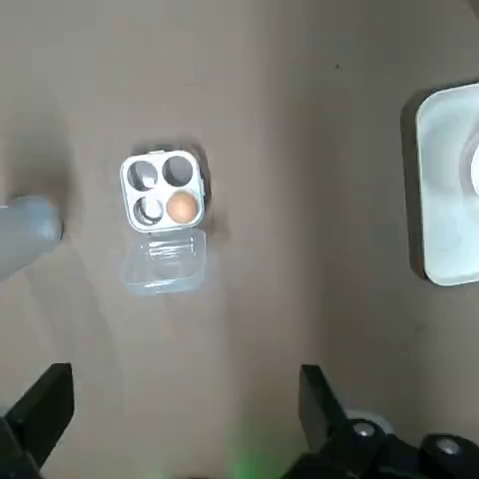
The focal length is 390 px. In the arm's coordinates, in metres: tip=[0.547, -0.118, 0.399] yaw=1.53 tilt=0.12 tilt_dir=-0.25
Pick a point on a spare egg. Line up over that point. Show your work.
Spare egg: at (181, 207)
Spot straight below the gripper: (215, 212)
Gap right in the picture ≈ -0.042 m
Gap up in the picture ≈ 0.016 m
Picture right, in the arm's axes = (cos(yaw), sin(yaw)) = (cos(1.53), sin(1.53)) = (0.041, 0.999)
Picture up, in the arm's axes = (-sin(yaw), cos(yaw)) = (-0.999, 0.041)
Move = gap right × picture right + gap up × picture up = -0.042 × (0.041, 0.999) + 0.016 × (-0.999, 0.041) = (-0.018, -0.041) m
Goal = tip + move = (0.547, -0.118) + (-0.018, -0.041) = (0.529, -0.159) m
Distance to move = √((-0.018)² + (-0.041)²) = 0.045 m
Lined up before moving (within 0.02 m)? 0.045 ≥ 0.02, so no
